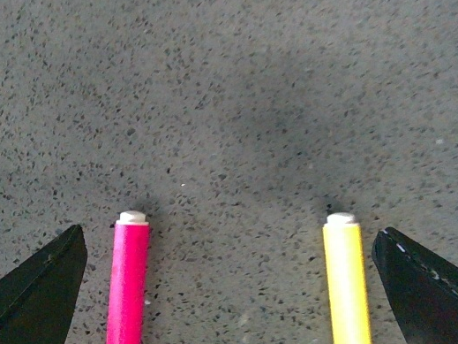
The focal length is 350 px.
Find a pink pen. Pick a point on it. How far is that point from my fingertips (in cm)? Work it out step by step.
Where the fingertips would meet: pixel (222, 237), depth ≈ 10.0 cm
Pink pen: pixel (132, 226), depth ≈ 15.6 cm
Ahead = object depth - fingertip depth = 15.6 - 10.0 = 5.6 cm
Right of the fingertips ≈ -3.5 cm
Down from the fingertips ≈ 0.8 cm
Distance = √(ahead² + right² + down²) = √(5.6² + (-3.5)² + 0.8²) = 6.7 cm
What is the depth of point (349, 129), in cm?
17.1
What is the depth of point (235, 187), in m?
0.170
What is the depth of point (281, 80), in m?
0.177
